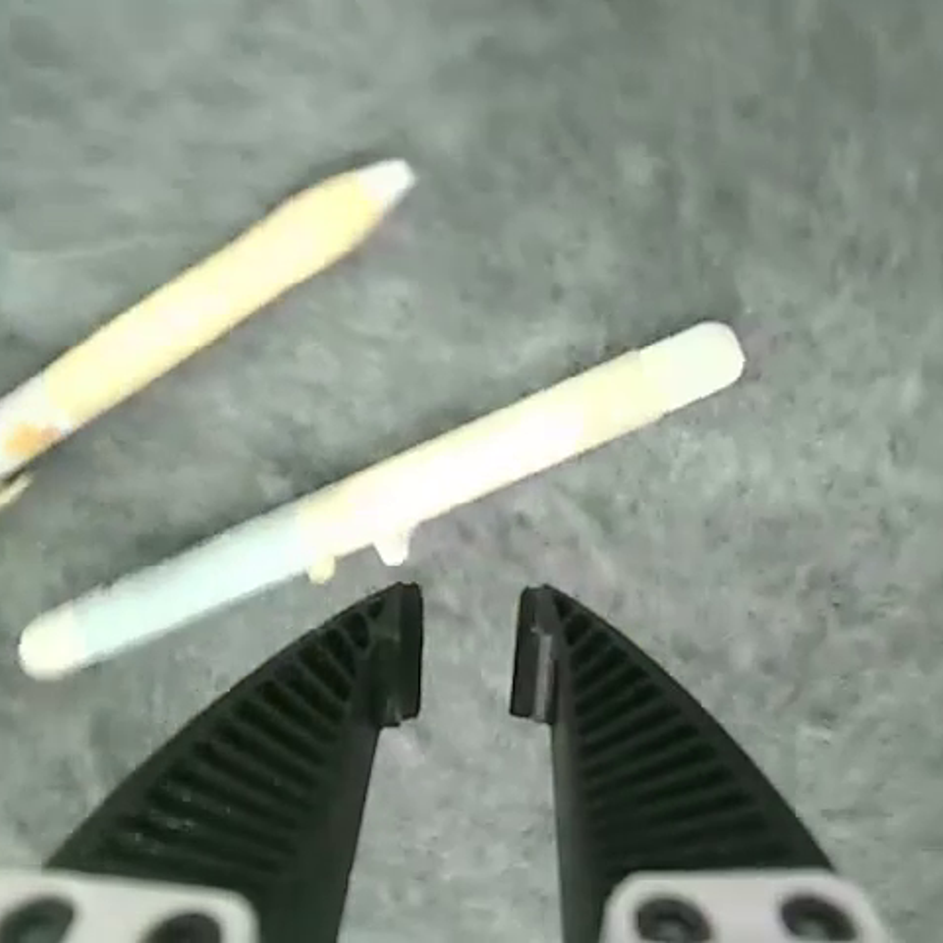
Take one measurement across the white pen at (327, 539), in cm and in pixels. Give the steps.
Physical span ~ 14.5 cm
Opposite edges: (29, 673), (743, 355)
Span in pixels = sqrt((743 - 29)**2 + (673 - 355)**2) = 782 px
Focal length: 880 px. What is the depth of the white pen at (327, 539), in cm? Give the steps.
Distance = focal length * physical span / span in pixels = 880 * 14.5 / 782 = 16.3 cm
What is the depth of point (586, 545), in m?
0.167
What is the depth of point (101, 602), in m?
0.164
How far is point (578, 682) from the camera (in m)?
0.111
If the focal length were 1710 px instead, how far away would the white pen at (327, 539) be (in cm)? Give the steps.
Distance = focal length * physical span / span in pixels = 1710 * 14.5 / 782 = 31.7 cm
